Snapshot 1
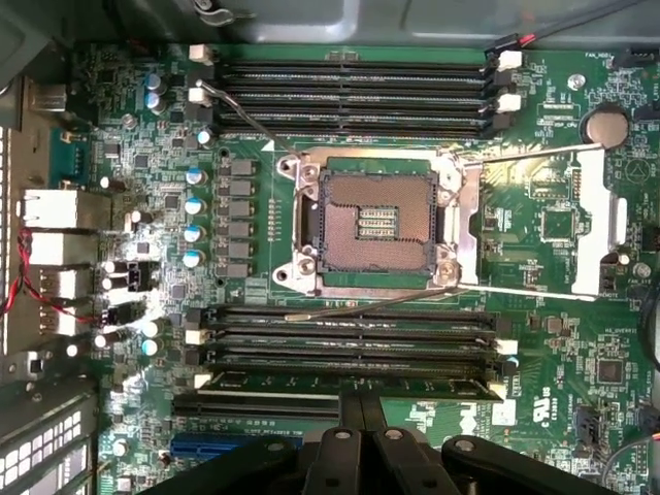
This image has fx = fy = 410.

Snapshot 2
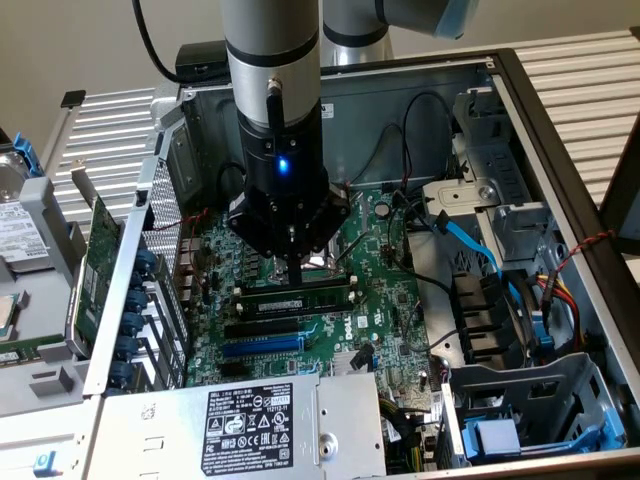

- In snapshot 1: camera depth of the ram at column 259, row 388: 18.3 cm
